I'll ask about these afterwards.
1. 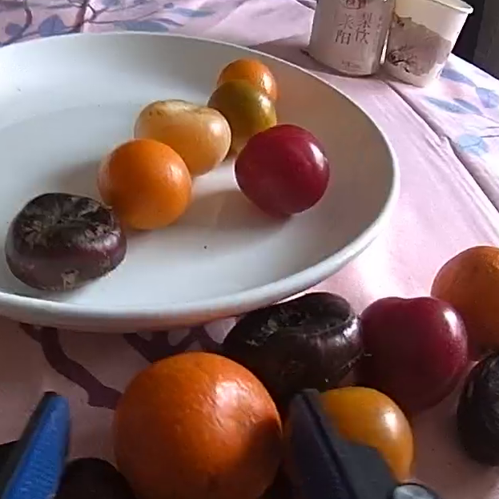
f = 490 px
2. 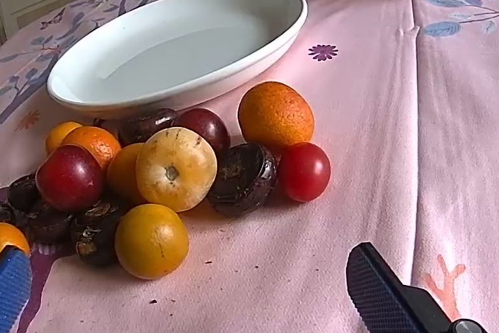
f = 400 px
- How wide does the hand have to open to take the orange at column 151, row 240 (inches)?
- That'd be about 1.4 in.
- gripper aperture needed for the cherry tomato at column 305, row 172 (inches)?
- Around 1.1 in, I'd say.
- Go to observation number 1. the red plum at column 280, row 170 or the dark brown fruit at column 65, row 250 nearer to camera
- I'd say the dark brown fruit.
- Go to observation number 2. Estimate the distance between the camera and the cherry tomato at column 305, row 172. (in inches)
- I'd say 7.6 in.
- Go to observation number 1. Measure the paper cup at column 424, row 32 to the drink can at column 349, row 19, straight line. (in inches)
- Roughly 2.7 in.
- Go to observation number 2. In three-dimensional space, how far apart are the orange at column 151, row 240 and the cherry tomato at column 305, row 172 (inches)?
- About 3.3 in apart.
